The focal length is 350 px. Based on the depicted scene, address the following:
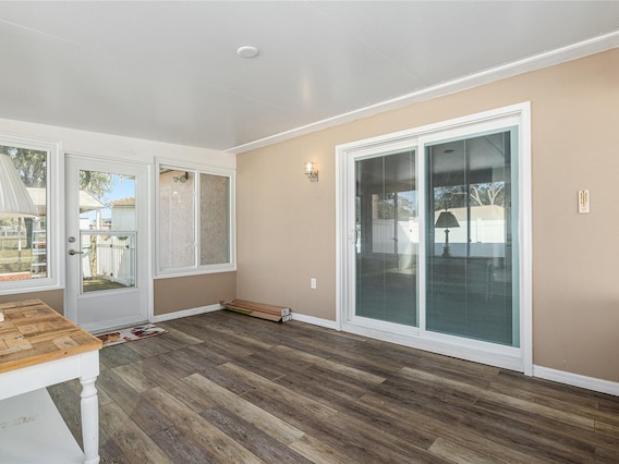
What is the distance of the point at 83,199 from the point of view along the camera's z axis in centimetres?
414

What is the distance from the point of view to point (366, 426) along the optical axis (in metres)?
2.09

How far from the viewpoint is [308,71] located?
2723 mm

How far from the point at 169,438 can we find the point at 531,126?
10.7ft

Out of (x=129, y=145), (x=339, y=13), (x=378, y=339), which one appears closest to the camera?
(x=339, y=13)

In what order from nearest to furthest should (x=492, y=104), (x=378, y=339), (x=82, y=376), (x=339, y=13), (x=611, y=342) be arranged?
(x=82, y=376), (x=339, y=13), (x=611, y=342), (x=492, y=104), (x=378, y=339)

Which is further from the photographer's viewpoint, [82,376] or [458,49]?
[458,49]

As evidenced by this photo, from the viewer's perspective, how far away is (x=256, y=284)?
5.07 metres

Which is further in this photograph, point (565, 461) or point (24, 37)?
point (24, 37)

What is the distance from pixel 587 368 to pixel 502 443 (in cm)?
110

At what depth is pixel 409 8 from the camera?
6.48 feet

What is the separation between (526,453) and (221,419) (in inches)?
67.5

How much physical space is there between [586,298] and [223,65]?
10.2ft

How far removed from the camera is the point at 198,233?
507cm

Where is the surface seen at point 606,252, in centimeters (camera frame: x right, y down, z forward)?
(204, 14, 240)

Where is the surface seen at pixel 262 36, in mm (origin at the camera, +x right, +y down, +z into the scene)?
(-302, -1245, 2232)

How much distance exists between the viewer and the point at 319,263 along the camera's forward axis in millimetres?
4234

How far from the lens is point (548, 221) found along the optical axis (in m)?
2.62

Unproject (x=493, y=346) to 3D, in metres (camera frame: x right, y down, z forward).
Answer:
(1.57, 0.98, 2.98)

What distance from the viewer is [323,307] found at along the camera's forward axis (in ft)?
13.8

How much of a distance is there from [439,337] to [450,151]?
1.72 meters

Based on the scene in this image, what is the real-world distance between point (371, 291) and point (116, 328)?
311 centimetres
